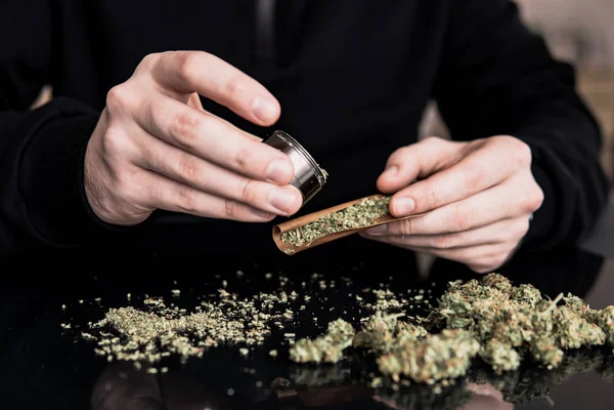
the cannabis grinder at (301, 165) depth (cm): 50.9
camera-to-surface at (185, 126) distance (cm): 47.6
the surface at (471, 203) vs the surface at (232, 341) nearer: surface at (232, 341)
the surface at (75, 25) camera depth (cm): 71.6
